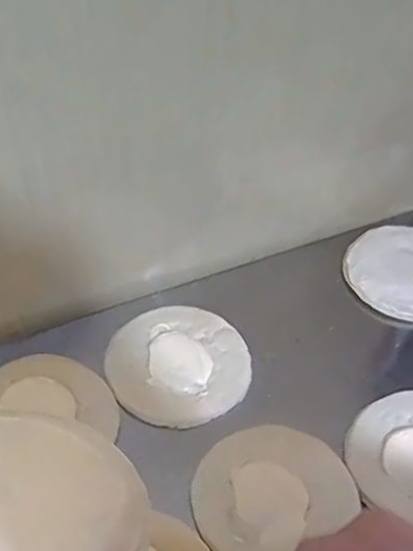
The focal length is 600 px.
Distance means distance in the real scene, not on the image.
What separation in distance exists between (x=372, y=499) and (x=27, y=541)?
0.505 meters

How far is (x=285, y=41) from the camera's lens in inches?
33.14

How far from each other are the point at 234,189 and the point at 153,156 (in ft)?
0.594

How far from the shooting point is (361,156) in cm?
99.4

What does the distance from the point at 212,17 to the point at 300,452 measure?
52.1 cm

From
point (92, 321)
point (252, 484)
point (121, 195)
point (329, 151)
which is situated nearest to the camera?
point (252, 484)

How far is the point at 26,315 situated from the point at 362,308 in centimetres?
50.9

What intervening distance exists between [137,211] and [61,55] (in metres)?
0.240

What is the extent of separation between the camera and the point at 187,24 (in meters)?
0.714

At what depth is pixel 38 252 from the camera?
2.584ft

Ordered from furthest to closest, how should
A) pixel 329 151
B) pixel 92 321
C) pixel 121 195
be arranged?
pixel 329 151 → pixel 92 321 → pixel 121 195

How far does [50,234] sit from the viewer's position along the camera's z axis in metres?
0.779

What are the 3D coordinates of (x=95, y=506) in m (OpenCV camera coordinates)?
(-0.071, 0.149, 0.365)

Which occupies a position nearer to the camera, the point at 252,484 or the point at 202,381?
the point at 252,484

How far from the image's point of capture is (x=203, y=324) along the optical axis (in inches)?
34.92

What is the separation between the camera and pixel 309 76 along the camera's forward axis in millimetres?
893

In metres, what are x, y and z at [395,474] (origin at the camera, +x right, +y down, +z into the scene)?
(0.232, 0.247, 0.721)

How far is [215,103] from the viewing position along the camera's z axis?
814 mm

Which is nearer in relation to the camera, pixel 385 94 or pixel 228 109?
pixel 228 109

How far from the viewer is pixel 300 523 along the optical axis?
0.671 meters

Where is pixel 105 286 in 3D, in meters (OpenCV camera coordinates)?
(-0.149, 0.019, 0.880)

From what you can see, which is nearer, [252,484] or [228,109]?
[252,484]

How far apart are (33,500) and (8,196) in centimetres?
44.9
